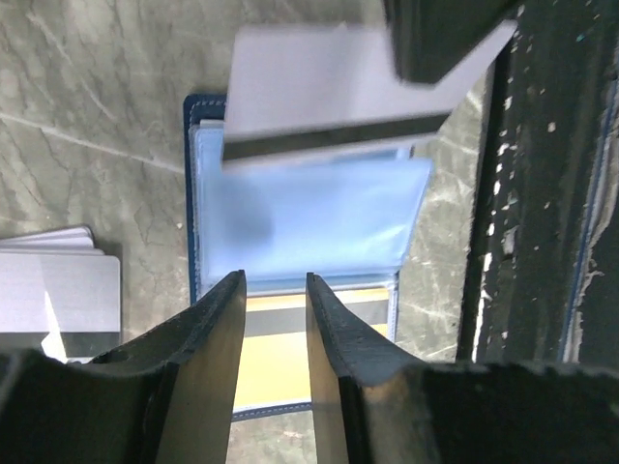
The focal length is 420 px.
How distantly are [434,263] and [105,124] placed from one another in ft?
0.559

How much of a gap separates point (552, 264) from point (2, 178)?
276 millimetres

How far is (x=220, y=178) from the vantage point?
0.168 meters

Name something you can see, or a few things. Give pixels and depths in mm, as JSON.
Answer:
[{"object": "white-grey card", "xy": [317, 92], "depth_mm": 126}, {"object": "orange card", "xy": [280, 362], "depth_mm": 203}]

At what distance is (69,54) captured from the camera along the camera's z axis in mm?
155

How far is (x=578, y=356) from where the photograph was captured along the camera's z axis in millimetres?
263

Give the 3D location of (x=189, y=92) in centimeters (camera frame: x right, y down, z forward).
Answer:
(-5.0, -5.7, 16.9)

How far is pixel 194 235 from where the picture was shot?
181mm

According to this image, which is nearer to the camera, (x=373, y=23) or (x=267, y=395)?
(x=373, y=23)

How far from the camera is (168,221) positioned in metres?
0.181

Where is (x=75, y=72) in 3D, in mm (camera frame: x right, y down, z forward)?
(-90, -62, 157)

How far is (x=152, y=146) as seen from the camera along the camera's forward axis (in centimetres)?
17.1

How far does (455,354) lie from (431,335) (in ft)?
0.071

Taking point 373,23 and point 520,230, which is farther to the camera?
point 520,230

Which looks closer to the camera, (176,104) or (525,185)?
(176,104)

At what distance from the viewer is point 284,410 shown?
219 millimetres

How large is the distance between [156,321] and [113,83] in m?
0.106

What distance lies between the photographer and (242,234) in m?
0.179
